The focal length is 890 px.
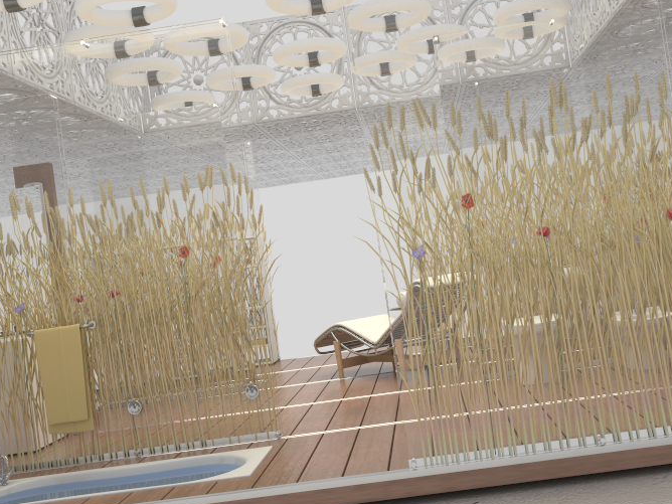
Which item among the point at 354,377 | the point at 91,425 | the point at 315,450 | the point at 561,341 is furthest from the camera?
the point at 354,377

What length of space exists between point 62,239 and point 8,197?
1.42 ft

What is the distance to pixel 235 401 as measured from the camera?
5496 millimetres

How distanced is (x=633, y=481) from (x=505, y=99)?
6.07 feet

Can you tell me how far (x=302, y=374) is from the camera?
8.76m

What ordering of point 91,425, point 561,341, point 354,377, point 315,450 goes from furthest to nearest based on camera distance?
point 354,377 > point 91,425 > point 315,450 > point 561,341

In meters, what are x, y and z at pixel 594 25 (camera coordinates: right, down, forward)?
(1.20, -1.05, 4.08)

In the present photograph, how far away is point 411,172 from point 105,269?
233cm

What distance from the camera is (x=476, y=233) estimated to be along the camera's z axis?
4124 millimetres

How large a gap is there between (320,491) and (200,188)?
2141mm

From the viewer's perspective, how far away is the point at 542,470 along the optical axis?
4.11 m

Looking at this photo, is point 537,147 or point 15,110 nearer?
point 537,147

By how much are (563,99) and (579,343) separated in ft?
3.73

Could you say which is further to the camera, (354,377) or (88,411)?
(354,377)

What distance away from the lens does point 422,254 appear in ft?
13.6

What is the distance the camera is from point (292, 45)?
8.18 m

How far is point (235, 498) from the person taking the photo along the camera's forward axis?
167 inches

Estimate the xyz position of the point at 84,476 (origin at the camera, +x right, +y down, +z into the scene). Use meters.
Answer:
(-1.47, 1.31, 5.31)

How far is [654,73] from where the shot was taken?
405cm

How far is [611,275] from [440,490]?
128 centimetres

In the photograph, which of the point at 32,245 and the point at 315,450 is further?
the point at 32,245

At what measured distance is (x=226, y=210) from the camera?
217 inches

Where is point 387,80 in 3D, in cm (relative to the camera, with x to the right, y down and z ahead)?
(24, -80, 417)
